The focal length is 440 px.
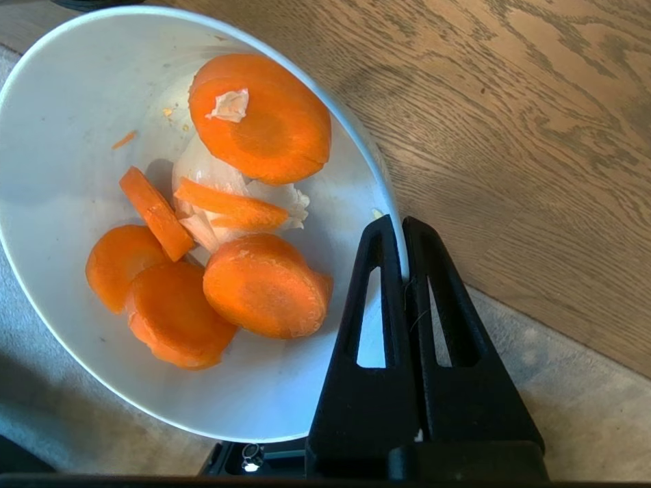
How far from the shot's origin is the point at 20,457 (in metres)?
1.100

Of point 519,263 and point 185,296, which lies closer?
point 185,296

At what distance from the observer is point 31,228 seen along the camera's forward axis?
145 millimetres

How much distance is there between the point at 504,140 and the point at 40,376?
958mm

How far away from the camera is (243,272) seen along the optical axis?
14.0 centimetres

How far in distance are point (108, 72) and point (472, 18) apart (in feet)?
1.355

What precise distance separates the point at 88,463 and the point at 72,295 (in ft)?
3.854

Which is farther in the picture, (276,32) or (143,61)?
(276,32)

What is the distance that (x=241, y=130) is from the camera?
0.424 ft

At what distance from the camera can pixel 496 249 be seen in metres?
0.575

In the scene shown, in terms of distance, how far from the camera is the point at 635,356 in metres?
0.633

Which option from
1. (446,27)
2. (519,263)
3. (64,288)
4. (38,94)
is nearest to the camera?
(38,94)

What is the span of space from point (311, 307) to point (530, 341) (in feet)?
2.013

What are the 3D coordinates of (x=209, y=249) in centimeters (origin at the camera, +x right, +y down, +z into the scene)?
(-3.9, 0.2, 15.4)

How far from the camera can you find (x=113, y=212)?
0.522ft

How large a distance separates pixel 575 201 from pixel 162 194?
20.19 inches

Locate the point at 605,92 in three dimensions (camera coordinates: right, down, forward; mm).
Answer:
(302, -164, 446)

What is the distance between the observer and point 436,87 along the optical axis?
481 mm

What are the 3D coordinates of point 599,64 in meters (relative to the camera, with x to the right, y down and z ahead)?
(0.287, -0.188, 0.433)

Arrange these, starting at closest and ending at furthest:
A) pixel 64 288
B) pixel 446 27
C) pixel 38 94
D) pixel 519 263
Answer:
pixel 38 94
pixel 64 288
pixel 446 27
pixel 519 263

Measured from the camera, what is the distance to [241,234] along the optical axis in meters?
0.147

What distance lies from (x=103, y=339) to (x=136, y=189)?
0.051 meters

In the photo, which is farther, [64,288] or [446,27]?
[446,27]
